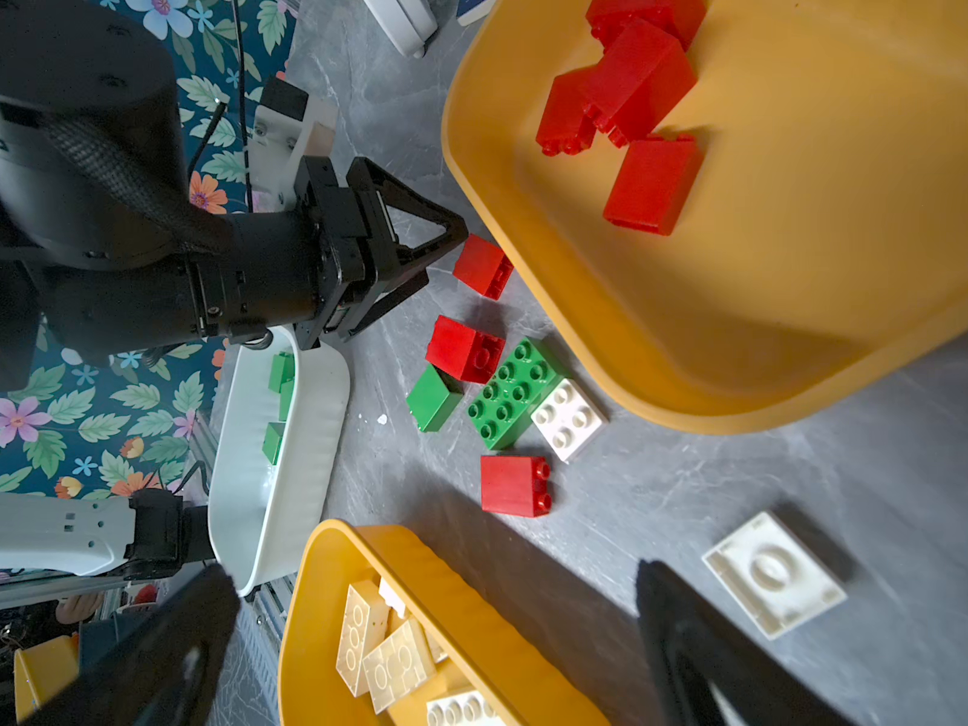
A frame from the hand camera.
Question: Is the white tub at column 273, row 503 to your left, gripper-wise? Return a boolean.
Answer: true

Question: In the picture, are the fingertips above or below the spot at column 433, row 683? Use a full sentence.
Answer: The fingertips appear above the spot at column 433, row 683 in the picture.

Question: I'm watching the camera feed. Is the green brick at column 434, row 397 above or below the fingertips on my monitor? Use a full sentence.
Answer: The green brick at column 434, row 397 appears above the fingertips in the image.

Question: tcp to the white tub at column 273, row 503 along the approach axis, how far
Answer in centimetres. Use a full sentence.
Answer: In the gripper's forward direction, the gap from the tips to the white tub at column 273, row 503 measures 20.5 cm.

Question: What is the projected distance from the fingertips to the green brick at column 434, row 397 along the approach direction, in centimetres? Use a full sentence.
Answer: The along-axis distance from the fingertips to the green brick at column 434, row 397 works out to 19.2 cm.

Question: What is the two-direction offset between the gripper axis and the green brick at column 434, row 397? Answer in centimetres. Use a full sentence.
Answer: Aligning the claw with the green brick at column 434, row 397 in the gripper's own frame takes 0.8 cm to the right and 7.6 cm down.

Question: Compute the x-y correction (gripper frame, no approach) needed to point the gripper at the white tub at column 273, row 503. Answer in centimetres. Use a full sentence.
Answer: To center the white tub at column 273, row 503 on the tool axis, the gripper moves 13.4 cm to the left and 18.9 cm down.

